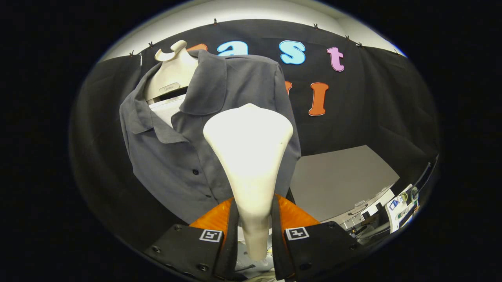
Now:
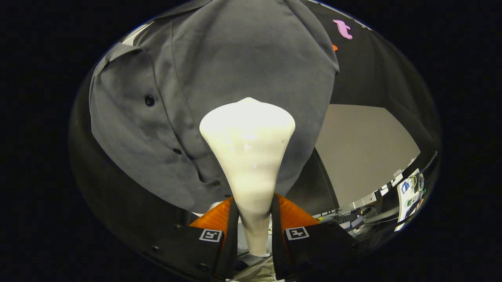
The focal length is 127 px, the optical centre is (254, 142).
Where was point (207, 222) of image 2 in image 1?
on the gripper
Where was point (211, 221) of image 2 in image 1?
on the gripper
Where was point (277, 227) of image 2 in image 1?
on the gripper
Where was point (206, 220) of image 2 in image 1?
on the gripper
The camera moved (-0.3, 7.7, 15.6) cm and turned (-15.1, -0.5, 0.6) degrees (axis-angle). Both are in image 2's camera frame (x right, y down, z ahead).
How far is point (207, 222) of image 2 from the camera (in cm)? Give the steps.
Match in image 1: it moves with the camera, so can't triangulate
Depth ≈ 7.8 cm
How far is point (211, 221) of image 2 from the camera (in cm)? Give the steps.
Match in image 1: it moves with the camera, so can't triangulate
Depth ≈ 8.0 cm
